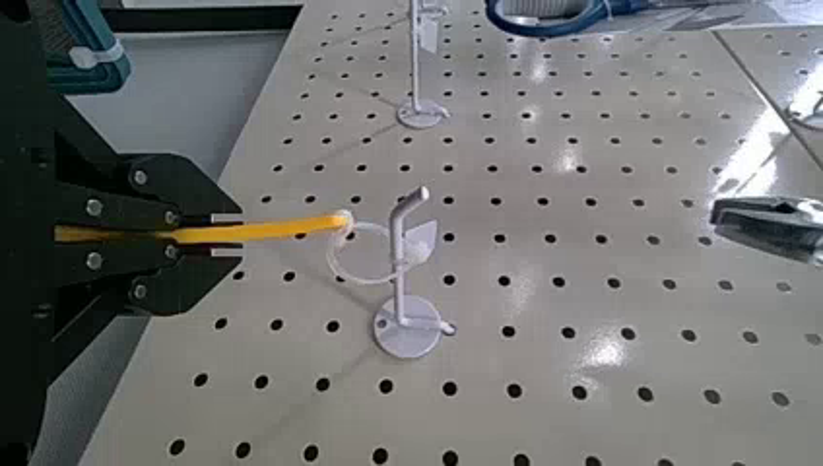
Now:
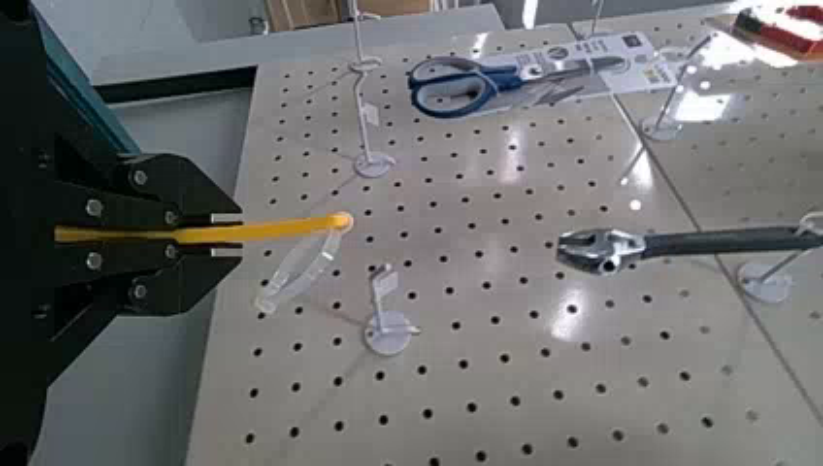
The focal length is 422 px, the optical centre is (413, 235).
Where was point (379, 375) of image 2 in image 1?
[385, 386]
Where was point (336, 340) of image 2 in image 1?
[332, 325]
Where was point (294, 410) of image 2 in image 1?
[253, 415]
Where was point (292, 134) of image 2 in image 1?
[326, 73]
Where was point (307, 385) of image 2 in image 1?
[278, 382]
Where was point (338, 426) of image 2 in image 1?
[311, 452]
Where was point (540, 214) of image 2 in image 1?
[640, 199]
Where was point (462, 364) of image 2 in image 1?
[513, 390]
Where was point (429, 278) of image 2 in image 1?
[478, 261]
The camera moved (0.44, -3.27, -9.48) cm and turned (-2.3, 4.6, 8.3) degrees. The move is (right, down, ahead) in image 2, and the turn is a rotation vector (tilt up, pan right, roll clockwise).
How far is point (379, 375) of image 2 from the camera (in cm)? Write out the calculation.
Match in image 1: (385, 386)
Lens distortion: small
Corrected for the turn = (385, 386) rotated by (2.3, -4.6, -8.3) degrees = (372, 373)
Disparity in x = 372 - 379 = -7 px, too small to triangulate
Estimated depth ≈ 29.0 cm
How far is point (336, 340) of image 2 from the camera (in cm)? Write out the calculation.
Match in image 1: (332, 325)
Lens distortion: small
Corrected for the turn = (332, 325) rotated by (2.3, -4.6, -8.3) degrees = (310, 322)
Disparity in x = 310 - 336 = -26 px
Pixels from centre = 310 - 413 = -103 px
Depth = (focal length · move right - pixels from centre · move ahead) / disparity = (422 · 0.44 - (-103) · (-9.48)) / (-26) = (185.68 - 976.44) / (-26) = -790.76 / (-26) = 30.4 cm
